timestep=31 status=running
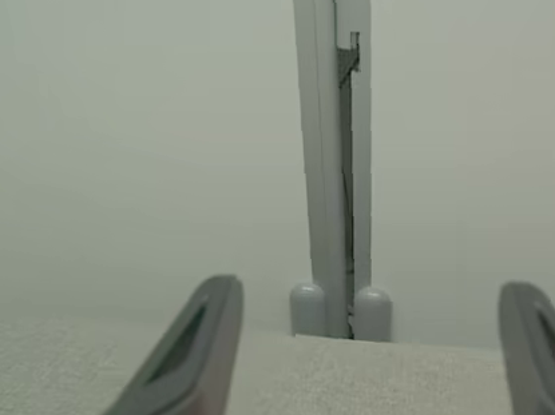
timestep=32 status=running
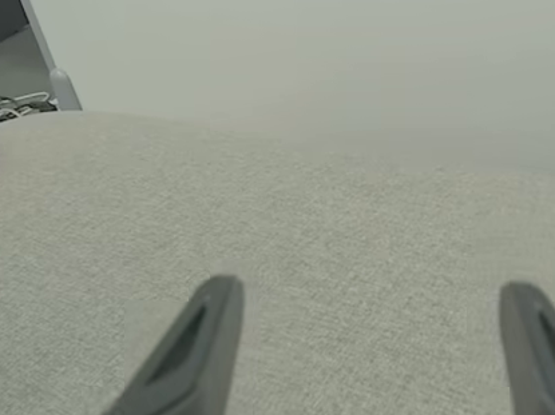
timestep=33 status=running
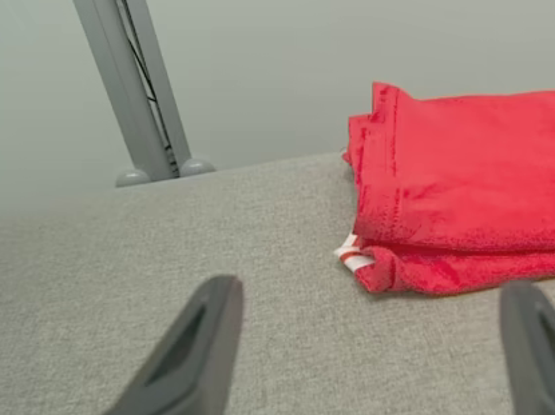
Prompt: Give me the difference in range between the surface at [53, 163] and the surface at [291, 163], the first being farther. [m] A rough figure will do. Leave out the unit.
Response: 0.29

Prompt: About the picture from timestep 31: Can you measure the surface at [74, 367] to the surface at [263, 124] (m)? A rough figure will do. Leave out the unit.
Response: 0.31

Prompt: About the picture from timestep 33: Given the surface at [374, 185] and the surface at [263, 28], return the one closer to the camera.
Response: surface at [374, 185]

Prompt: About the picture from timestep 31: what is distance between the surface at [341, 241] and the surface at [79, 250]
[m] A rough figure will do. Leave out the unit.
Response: 0.29

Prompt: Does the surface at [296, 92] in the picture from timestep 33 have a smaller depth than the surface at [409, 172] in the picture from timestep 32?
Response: No

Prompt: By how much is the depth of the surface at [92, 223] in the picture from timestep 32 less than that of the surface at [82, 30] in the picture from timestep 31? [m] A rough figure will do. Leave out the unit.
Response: 0.24

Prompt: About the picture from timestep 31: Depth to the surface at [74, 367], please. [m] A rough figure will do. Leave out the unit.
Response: 0.39

